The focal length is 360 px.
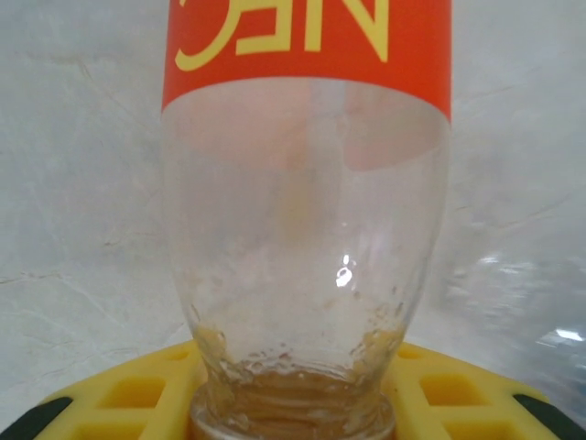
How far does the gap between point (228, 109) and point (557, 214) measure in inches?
6.83

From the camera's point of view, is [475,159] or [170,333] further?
[475,159]

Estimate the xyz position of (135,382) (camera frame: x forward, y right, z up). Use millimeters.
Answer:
(70, -30, -31)

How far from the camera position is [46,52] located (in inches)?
6.64

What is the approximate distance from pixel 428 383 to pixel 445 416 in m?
0.013

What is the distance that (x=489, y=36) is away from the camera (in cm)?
18.8

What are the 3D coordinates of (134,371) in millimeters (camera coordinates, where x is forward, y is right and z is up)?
(71, -31, -30)

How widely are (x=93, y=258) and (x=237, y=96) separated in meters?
0.113

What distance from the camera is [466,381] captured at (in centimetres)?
6.9

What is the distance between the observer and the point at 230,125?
83 mm

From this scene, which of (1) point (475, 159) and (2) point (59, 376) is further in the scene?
(1) point (475, 159)

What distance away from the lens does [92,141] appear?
16.3 centimetres

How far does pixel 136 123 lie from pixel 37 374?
0.377ft

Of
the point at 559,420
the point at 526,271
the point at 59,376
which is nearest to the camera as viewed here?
the point at 559,420

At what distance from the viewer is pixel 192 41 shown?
0.277 feet

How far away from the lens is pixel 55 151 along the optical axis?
161mm

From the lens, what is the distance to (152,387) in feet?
0.229
